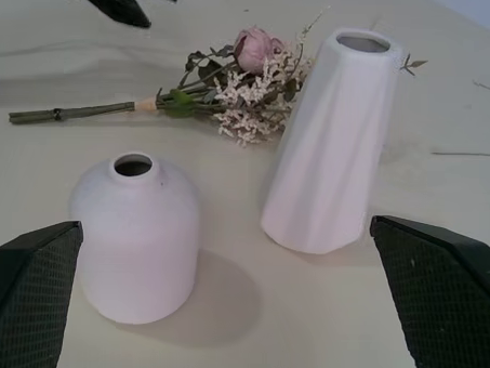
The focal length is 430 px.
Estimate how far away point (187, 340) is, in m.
0.250
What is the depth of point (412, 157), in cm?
40.0
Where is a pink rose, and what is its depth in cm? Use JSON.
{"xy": [253, 48], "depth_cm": 37.6}
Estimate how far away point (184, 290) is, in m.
0.251
